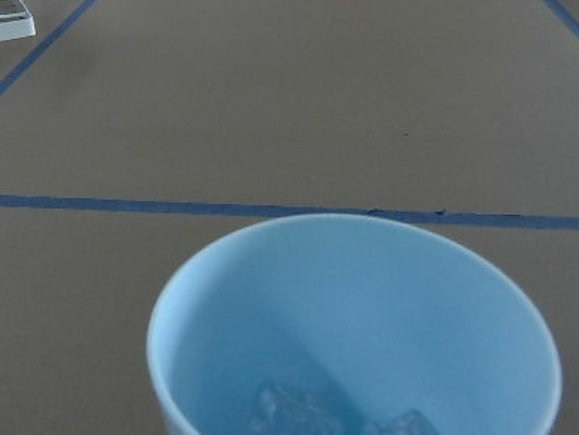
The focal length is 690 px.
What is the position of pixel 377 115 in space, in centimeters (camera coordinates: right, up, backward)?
(5.2, 6.0, -41.3)

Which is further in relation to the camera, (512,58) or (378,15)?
(378,15)

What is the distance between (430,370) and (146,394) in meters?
0.103

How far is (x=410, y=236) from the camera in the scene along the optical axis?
0.162 meters

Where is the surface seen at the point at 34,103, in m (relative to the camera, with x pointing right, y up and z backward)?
(-0.161, 0.072, -0.424)

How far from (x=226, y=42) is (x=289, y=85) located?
94 mm

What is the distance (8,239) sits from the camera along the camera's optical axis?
1.002 feet

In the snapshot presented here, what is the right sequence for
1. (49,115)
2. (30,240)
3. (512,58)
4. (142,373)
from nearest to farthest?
(142,373), (30,240), (49,115), (512,58)

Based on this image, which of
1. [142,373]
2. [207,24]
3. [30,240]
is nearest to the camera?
[142,373]

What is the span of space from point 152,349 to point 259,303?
1.55 inches

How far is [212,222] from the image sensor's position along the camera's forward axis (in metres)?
0.319

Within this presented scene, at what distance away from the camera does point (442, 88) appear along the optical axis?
0.446 metres

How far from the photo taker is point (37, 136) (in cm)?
38.8

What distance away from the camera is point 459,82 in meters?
0.454

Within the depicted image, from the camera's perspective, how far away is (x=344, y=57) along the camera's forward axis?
1.606ft

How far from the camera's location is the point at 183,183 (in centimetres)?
34.6

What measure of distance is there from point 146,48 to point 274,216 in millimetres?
244

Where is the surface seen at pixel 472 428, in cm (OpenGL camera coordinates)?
(4.2, -4.9, -16.9)

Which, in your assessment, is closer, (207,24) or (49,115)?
(49,115)

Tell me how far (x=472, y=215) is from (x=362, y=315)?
0.546ft

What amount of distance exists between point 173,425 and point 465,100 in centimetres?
34.8

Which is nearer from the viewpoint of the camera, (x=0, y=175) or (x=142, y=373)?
(x=142, y=373)

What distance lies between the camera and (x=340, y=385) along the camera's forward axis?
0.188 meters
